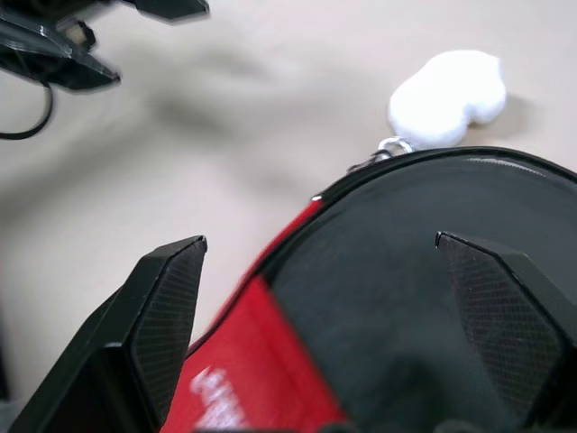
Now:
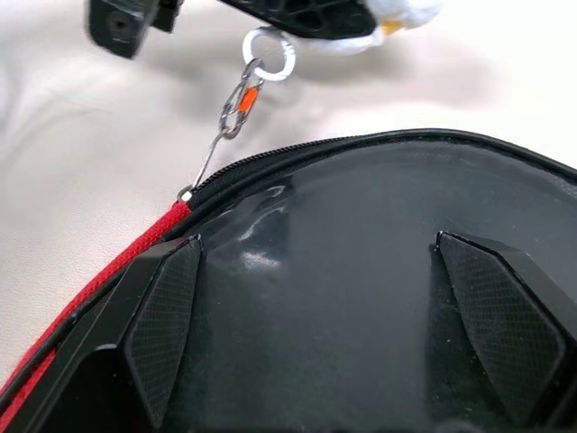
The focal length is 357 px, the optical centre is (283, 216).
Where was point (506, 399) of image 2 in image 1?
on the gripper
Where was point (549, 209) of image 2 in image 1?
[546, 228]
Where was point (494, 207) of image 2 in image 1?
[505, 225]
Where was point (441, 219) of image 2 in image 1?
[465, 231]
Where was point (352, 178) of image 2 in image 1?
[410, 203]
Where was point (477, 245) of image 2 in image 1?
on the gripper
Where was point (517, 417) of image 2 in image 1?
on the gripper
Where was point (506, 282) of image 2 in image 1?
on the gripper
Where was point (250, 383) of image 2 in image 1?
[343, 310]
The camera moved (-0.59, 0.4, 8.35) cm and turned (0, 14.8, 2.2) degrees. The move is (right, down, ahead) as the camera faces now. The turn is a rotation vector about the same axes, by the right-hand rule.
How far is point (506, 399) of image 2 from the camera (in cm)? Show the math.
Same point in image 1: it moves with the camera, so can't triangulate
Estimated depth ≈ 6.9 cm
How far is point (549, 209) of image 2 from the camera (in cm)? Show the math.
Same point in image 1: (546, 228)
Lens distortion: small
Without the rotation = (546, 228) rotated by (0, -14.8, -2.2) degrees = (424, 219)
Shift in x = 424 − 549 = -125 px
Pixels from centre = 424 − 283 = 141 px
Depth = (focal length × move right − pixels from centre × move ahead) / shift = (357 × (-0.59) − 141 × 8.35) / (-125) = (-210.63 − 1177.35) / (-125) = -1387.98 / (-125) = 11.1 cm
